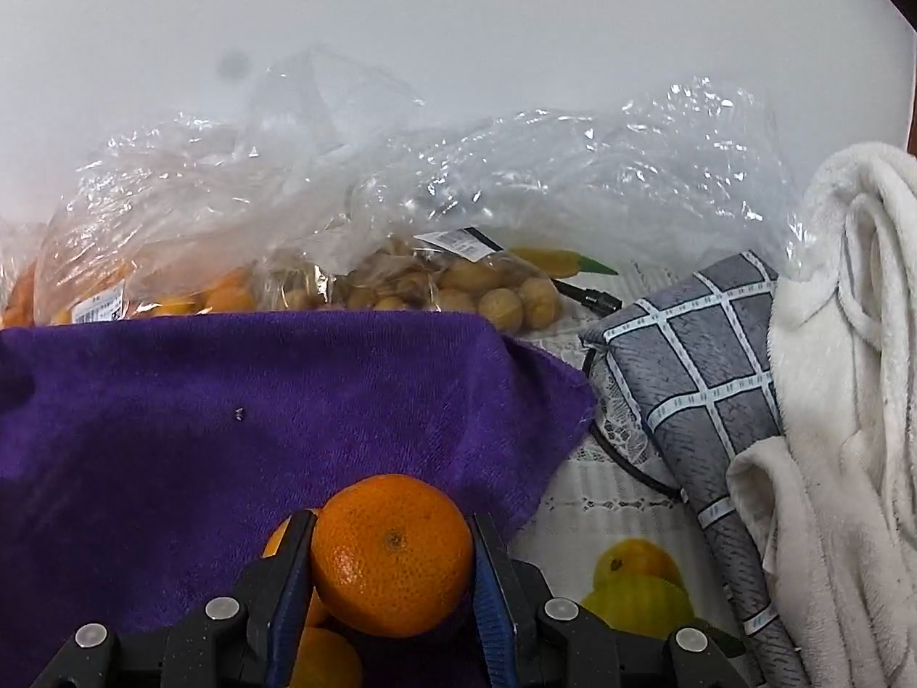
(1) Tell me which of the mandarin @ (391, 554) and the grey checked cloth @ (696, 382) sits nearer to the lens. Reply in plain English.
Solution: The mandarin.
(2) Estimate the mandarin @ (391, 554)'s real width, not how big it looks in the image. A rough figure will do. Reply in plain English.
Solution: My estimate is 4 cm.
